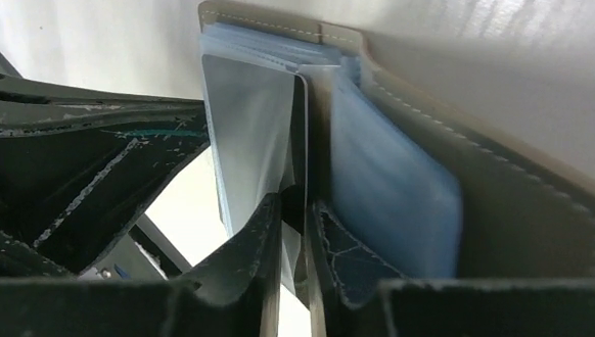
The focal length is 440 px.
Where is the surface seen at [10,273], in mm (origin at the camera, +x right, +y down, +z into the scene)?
(-91, 33, 141)

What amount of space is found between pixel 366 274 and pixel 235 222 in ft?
0.337

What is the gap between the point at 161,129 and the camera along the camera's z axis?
0.162 m

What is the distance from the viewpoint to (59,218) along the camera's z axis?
0.151m

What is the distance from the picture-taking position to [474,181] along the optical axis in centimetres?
11.4

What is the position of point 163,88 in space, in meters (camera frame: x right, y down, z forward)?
(-0.065, -0.039, 0.211)

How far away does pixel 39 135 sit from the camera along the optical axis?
137mm

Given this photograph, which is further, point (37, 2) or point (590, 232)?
point (37, 2)

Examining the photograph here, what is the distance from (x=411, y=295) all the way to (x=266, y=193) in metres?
0.119

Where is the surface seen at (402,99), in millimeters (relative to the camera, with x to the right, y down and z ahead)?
(28, -19, 118)

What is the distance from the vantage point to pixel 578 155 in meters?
0.095

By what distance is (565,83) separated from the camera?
91 millimetres

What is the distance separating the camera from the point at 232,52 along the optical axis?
147 mm

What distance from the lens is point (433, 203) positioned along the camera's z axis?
0.115m

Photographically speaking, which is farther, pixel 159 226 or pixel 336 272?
pixel 159 226

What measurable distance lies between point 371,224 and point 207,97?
0.077m

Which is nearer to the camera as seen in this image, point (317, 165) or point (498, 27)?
point (498, 27)

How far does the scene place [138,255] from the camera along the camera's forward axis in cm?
33.4

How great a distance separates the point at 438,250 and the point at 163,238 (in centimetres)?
21.7

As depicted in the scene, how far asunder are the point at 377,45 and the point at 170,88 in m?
0.119

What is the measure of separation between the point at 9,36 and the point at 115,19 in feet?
0.646

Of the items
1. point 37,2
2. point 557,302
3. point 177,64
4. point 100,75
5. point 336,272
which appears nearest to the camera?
point 557,302

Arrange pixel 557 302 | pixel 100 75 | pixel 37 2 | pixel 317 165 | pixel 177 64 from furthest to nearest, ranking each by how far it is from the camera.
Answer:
pixel 37 2, pixel 100 75, pixel 177 64, pixel 317 165, pixel 557 302
